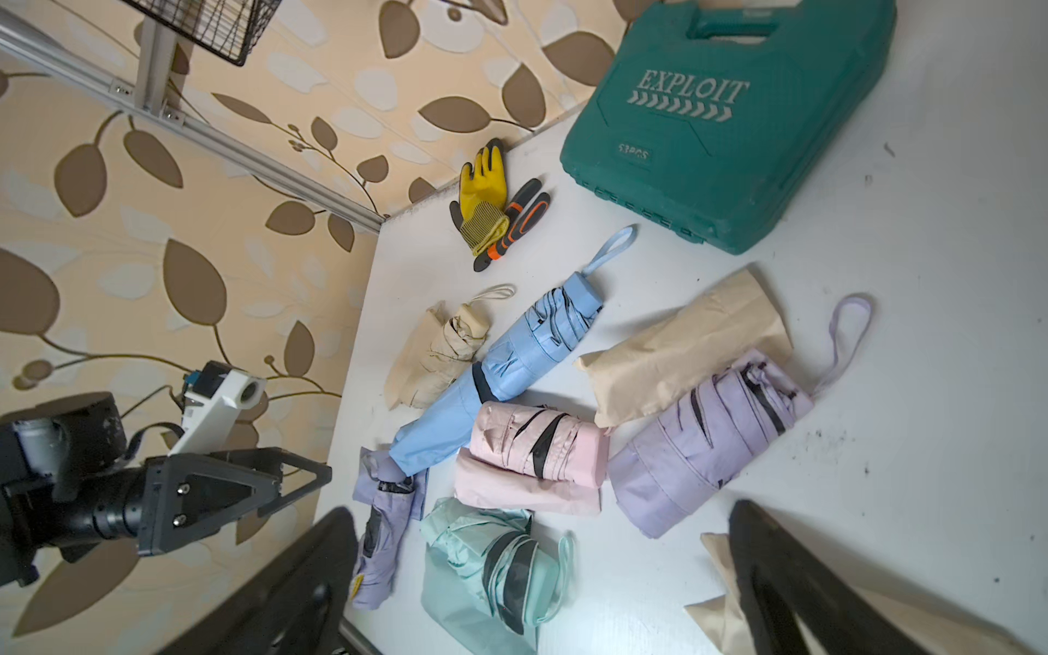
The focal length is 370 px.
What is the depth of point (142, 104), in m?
0.632
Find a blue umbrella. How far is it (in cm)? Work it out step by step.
Position in the image: (551, 328)
Edges: (504, 334), (543, 375)
Apparent size = sqrt((543 - 504)**2 + (375 - 334)**2) = 57 px
Real size ~ 6.5 cm
Distance = focal length * real size / apparent size = 370 * 6.5 / 57 = 42.2 cm
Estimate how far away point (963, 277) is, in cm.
23.1
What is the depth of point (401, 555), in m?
0.525
